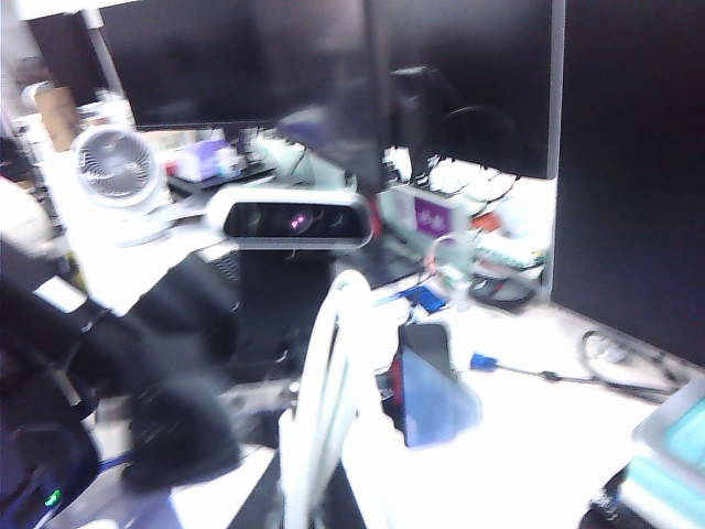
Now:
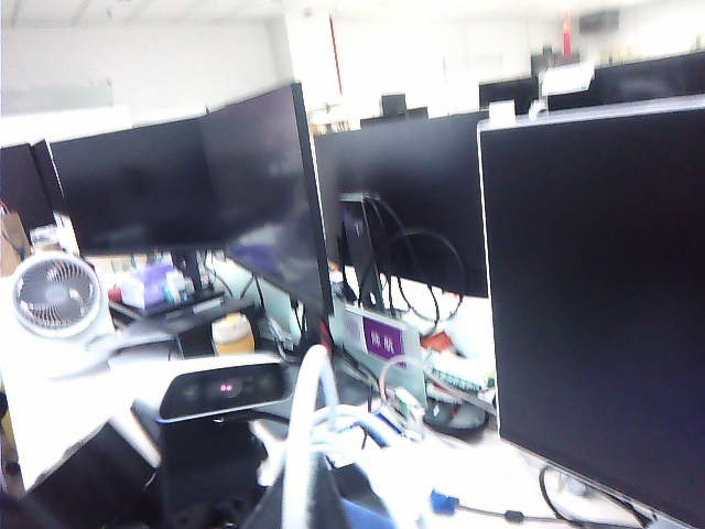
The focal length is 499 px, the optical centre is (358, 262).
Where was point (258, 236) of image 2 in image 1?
[310, 113]
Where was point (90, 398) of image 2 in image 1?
[157, 264]
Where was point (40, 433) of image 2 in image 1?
[115, 292]
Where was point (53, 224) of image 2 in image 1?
[95, 100]
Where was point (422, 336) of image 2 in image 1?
[471, 216]
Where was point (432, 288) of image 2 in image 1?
[486, 169]
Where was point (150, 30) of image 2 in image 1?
out of view
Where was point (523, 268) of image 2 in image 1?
[597, 137]
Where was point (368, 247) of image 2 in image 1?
[422, 124]
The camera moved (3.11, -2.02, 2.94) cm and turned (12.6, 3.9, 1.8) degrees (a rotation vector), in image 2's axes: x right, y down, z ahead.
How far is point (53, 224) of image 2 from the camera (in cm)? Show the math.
Same point in image 1: (95, 100)
Lens distortion: small
Corrected for the turn = (95, 100) rotated by (-12.6, -3.9, -1.8) degrees = (60, 220)
Parallax in x = 60 - 53 = 7 px, too small to triangulate
Depth ~ 249.3 cm
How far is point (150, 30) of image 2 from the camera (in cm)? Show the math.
Same point in image 1: out of view, so can't triangulate
Depth ~ 509.7 cm
